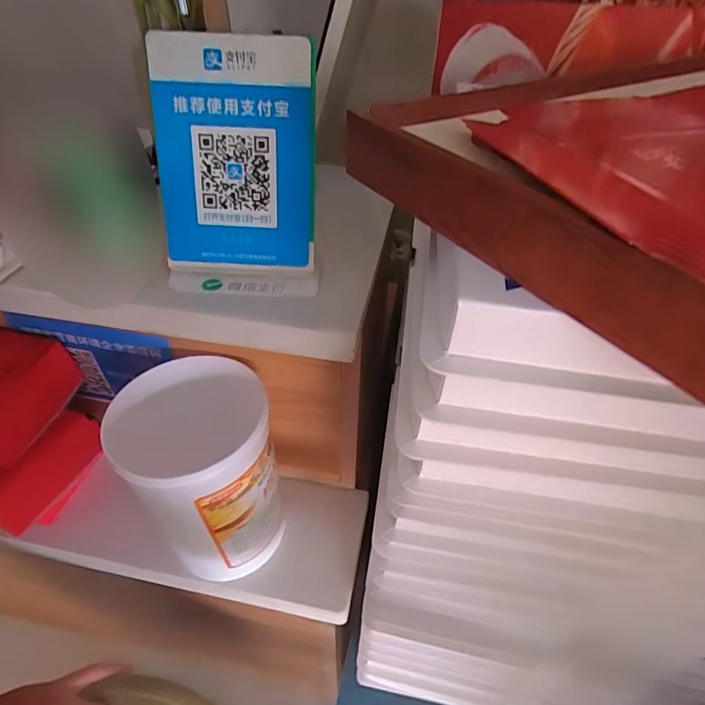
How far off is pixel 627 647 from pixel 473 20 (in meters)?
0.50

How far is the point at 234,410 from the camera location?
0.44 meters

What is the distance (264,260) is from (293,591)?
346 millimetres

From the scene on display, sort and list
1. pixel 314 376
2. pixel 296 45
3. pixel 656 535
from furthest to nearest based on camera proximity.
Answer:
pixel 314 376 > pixel 296 45 > pixel 656 535

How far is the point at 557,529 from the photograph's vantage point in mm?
232

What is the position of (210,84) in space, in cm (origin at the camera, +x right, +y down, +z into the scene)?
(-9.5, -17.9, 28.4)

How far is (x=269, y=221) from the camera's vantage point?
12.50 inches

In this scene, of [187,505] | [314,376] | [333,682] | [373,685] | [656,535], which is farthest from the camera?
[333,682]

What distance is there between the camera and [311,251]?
32.6 centimetres

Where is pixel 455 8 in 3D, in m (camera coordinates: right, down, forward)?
(0.080, -0.269, 0.333)

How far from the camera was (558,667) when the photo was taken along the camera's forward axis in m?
0.36

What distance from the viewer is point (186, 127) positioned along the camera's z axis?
0.29 meters

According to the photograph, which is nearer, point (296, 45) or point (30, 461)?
point (296, 45)

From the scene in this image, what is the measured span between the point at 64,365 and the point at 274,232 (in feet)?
0.92

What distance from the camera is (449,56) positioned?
375 millimetres

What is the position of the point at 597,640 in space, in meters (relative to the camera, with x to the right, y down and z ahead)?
(0.186, 0.218, 0.323)

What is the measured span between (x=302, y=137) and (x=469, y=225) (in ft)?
0.61

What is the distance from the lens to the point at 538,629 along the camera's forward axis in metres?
0.33

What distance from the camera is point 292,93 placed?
0.29 metres

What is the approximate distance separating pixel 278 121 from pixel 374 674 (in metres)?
0.53

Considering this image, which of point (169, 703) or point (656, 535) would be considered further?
point (169, 703)

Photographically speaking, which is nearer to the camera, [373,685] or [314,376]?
[314,376]

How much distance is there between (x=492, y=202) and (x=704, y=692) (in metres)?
0.43
